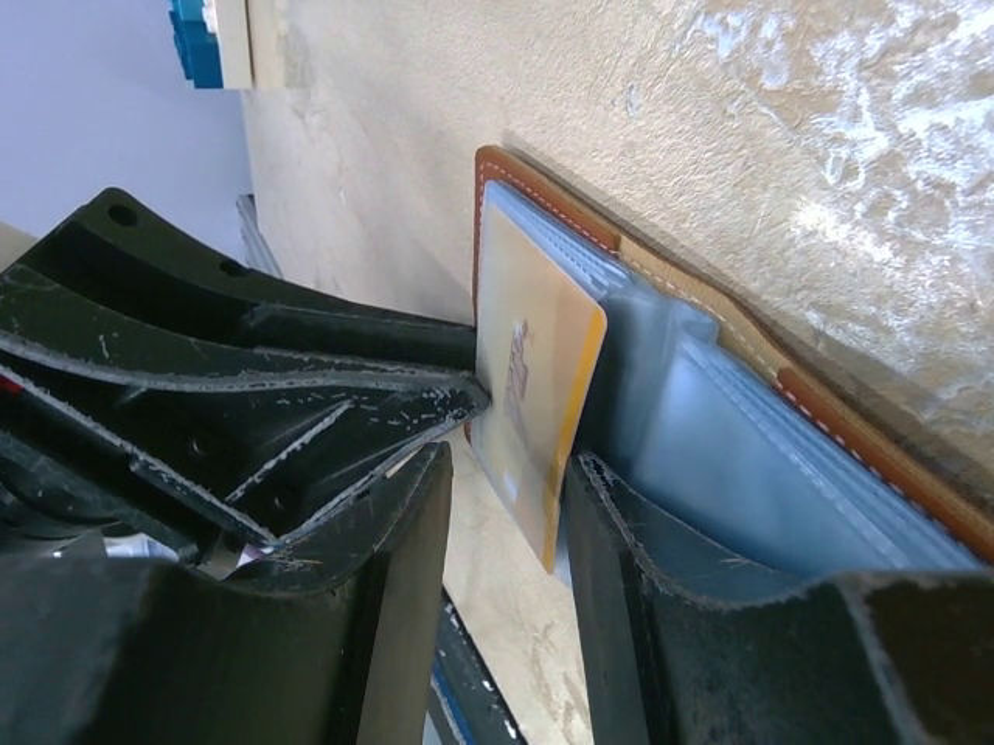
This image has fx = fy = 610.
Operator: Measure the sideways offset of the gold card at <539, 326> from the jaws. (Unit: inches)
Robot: Right 0.3 inches.
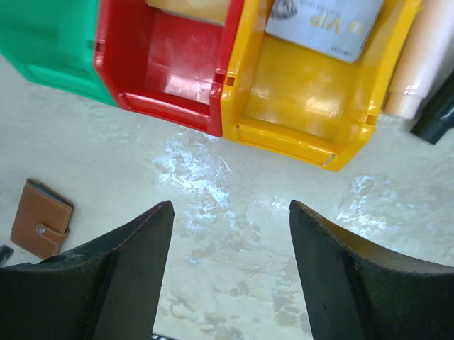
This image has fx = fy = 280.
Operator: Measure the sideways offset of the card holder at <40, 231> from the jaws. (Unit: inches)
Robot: Left 10.7 inches.
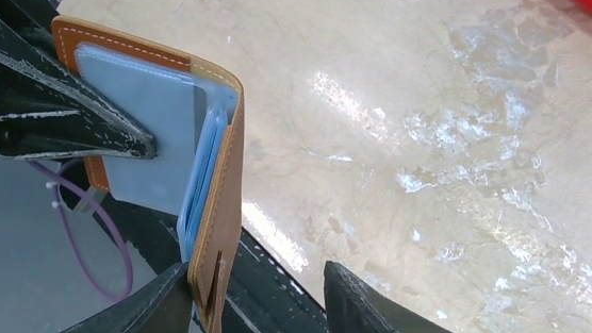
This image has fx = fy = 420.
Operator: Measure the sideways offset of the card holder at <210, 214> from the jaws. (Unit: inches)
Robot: Left 0.6 inches.
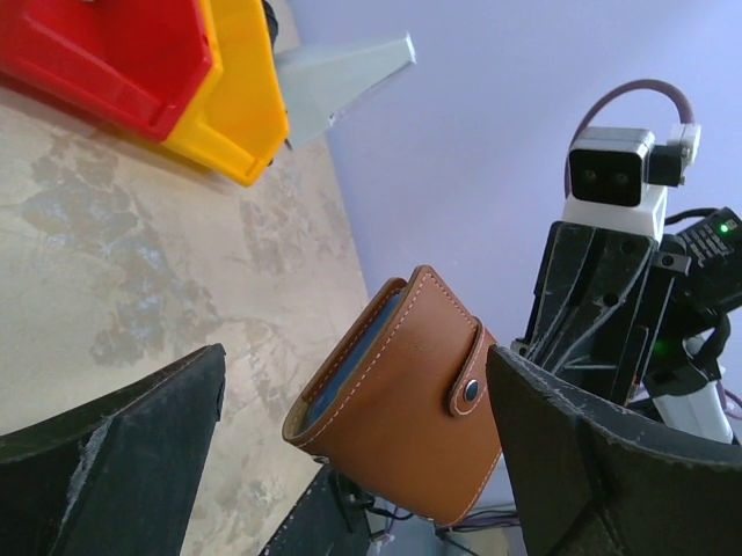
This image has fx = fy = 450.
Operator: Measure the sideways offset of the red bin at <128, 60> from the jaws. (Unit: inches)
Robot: Left 6.5 inches.
